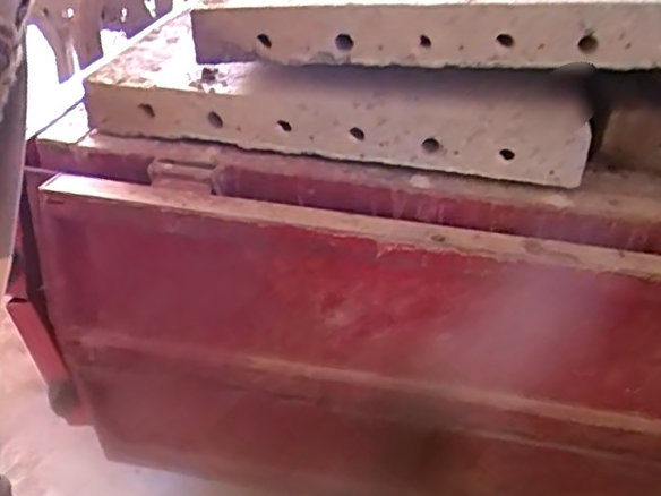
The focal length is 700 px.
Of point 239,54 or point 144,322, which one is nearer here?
point 239,54

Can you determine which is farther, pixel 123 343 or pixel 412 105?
pixel 123 343

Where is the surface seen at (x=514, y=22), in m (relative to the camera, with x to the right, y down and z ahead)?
(0.158, -0.193, 0.604)

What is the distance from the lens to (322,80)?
2.158 feet

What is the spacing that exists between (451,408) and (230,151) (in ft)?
1.138

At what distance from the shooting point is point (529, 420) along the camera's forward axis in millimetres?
714

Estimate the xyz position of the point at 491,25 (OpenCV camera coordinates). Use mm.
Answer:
(134, -184, 584)

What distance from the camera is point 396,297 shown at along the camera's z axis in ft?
2.194

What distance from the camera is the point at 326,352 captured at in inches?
28.50

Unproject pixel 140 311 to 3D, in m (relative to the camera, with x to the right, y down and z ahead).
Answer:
(-0.197, 0.066, 0.733)

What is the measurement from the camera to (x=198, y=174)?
0.678 metres

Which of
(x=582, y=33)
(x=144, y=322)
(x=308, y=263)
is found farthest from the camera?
(x=144, y=322)

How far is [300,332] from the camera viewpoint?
71.1 cm

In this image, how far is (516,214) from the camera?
25.78 inches

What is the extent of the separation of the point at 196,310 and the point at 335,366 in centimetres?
15.5

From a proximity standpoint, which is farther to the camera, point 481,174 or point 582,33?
point 481,174

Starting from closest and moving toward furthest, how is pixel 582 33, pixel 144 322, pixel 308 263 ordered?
pixel 582 33
pixel 308 263
pixel 144 322

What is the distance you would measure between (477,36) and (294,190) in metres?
0.222

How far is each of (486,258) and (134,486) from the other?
2.444 ft

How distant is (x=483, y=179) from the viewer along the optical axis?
2.226ft

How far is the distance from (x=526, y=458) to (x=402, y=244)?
0.281 metres

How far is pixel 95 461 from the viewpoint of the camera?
112.1 cm

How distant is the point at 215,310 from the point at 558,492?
406 mm
